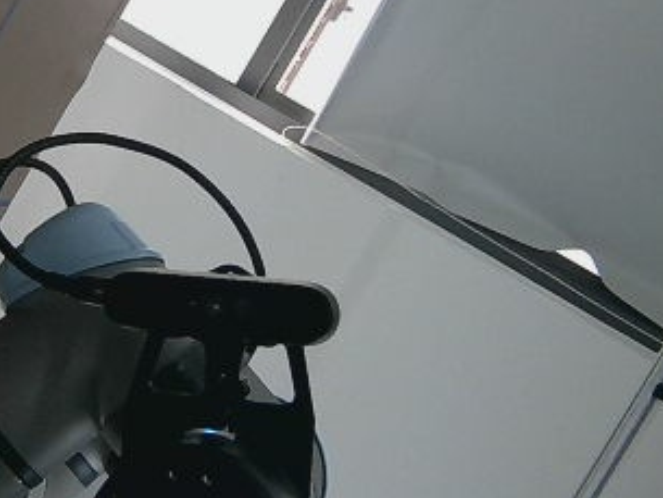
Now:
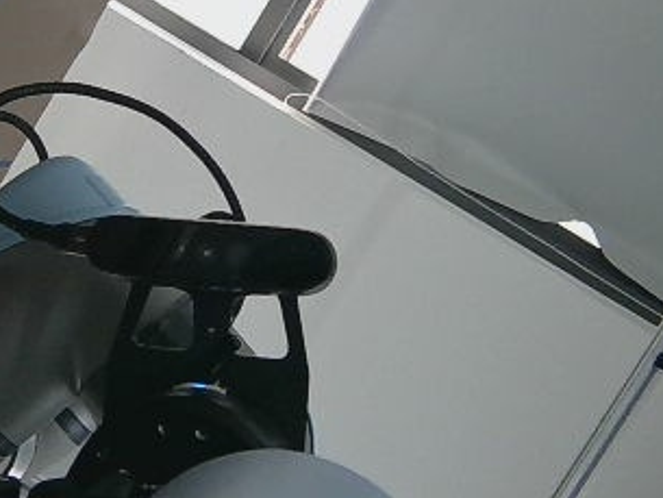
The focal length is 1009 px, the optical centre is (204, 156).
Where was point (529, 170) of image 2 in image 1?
[526, 200]
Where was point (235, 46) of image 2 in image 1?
[232, 80]
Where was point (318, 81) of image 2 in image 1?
[315, 113]
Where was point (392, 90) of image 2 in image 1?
[388, 121]
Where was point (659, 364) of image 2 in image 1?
[658, 394]
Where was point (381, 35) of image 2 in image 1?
[376, 68]
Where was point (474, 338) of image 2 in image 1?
[475, 368]
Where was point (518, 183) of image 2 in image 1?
[515, 213]
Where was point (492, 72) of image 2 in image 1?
[487, 103]
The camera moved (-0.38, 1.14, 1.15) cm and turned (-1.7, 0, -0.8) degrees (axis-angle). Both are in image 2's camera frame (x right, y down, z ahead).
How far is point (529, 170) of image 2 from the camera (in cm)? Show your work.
In image 1: (526, 200)
Lens distortion: small
Without the rotation = (526, 200) rotated by (1.7, 0, 0.8) degrees = (525, 175)
Shift in y = 175 - 170 = 5 px, too small to triangulate
Estimated depth ~ 257.3 cm
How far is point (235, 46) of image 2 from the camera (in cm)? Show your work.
In image 1: (232, 80)
Lens distortion: small
Without the rotation = (232, 80) rotated by (1.7, 0, 0.8) degrees = (233, 50)
Shift in y = 50 - 46 = 4 px, too small to triangulate
Estimated depth ~ 273.0 cm
